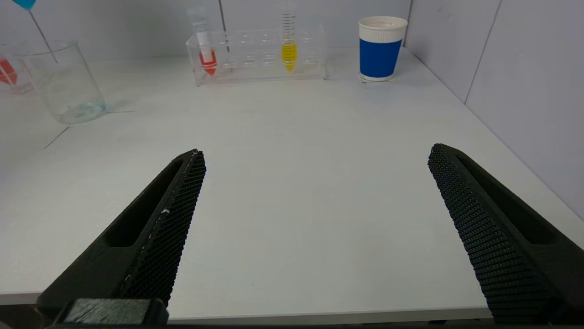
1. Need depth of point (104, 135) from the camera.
418 mm
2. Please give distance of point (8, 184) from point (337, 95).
449 mm
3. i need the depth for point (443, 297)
219 mm
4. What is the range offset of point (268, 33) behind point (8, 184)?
305 mm
